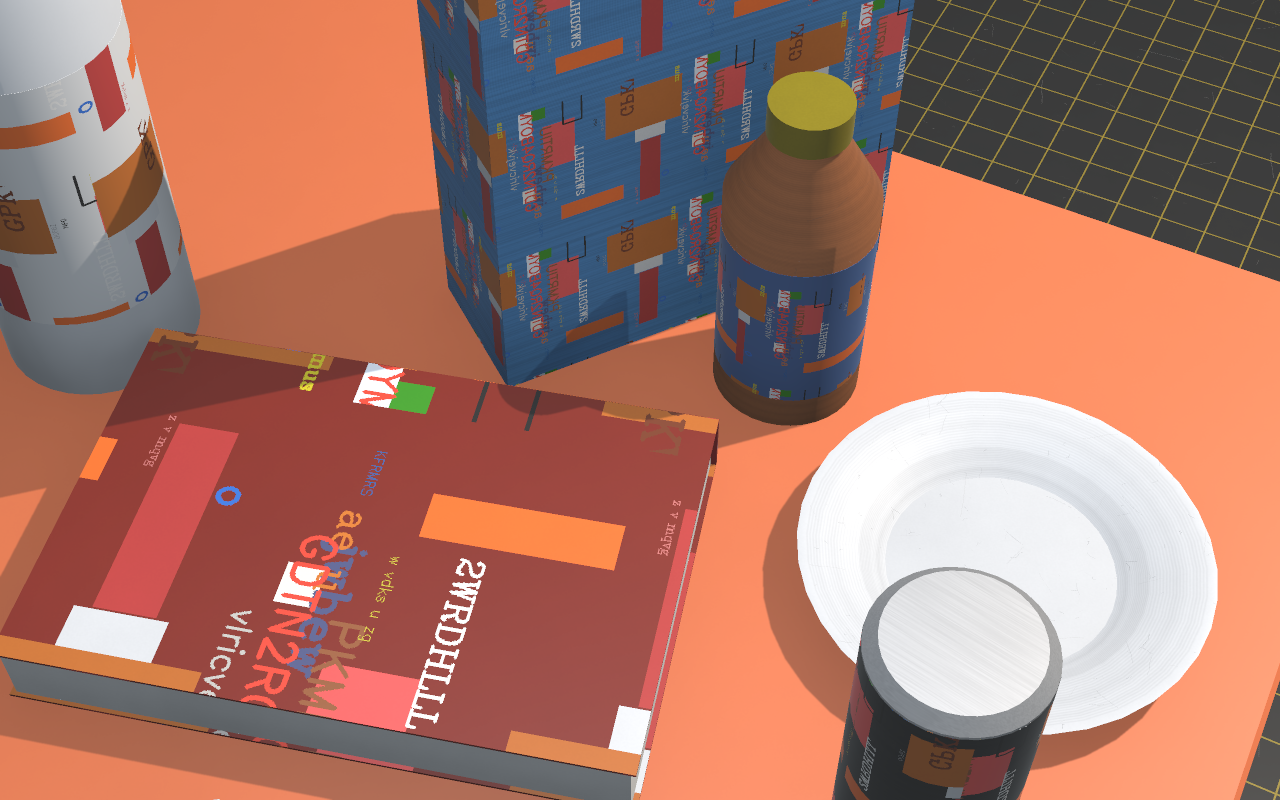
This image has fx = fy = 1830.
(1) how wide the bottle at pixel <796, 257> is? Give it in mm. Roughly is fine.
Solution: approximately 55 mm
